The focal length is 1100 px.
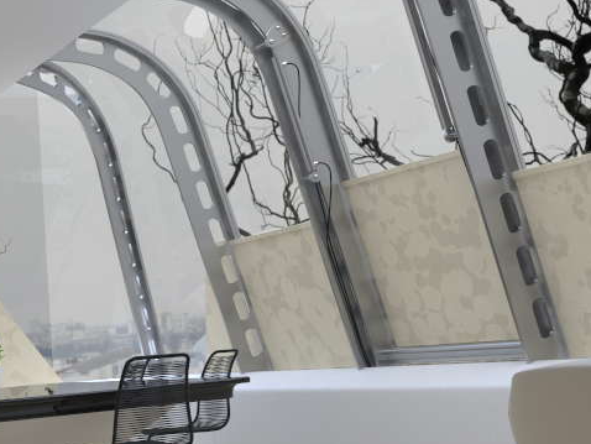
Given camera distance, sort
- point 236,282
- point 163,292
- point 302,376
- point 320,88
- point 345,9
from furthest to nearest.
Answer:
1. point 163,292
2. point 236,282
3. point 302,376
4. point 320,88
5. point 345,9

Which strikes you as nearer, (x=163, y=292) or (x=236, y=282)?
(x=236, y=282)

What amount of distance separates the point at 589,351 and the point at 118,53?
4368mm

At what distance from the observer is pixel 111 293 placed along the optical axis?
9.87m

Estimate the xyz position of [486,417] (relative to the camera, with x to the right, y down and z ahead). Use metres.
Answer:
(0.99, 1.01, 5.62)

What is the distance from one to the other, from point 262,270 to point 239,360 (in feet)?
2.44

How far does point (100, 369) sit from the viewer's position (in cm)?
994

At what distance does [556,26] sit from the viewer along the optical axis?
5349 mm

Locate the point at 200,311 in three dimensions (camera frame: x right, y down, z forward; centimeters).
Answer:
(-79, 75, 920)

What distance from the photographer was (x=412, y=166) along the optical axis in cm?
638

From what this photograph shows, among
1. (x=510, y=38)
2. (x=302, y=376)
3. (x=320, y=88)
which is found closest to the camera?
(x=510, y=38)

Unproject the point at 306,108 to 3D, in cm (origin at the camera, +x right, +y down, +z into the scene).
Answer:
(7, -72, 695)

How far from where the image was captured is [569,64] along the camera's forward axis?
17.6 feet

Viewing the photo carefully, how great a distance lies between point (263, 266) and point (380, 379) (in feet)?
5.82

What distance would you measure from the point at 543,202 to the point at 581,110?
54 cm

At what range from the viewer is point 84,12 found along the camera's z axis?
252 inches

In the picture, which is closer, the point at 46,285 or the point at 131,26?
the point at 131,26

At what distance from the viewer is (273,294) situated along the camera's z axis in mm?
8067

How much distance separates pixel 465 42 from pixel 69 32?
2.48m

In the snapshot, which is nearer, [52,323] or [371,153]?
[371,153]

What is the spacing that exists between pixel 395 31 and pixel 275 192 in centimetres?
186

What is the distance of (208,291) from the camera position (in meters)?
8.85

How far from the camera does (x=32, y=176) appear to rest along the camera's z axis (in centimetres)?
949
